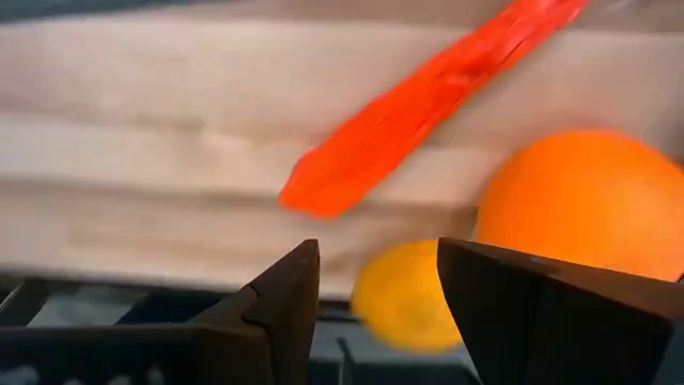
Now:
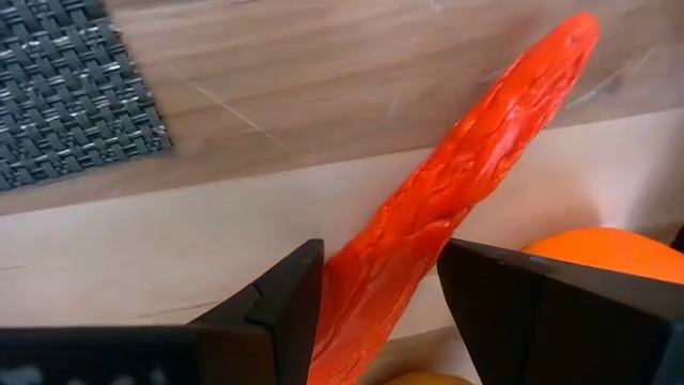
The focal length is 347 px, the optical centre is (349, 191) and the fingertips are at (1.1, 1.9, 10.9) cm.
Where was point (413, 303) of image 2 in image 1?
[408, 164]
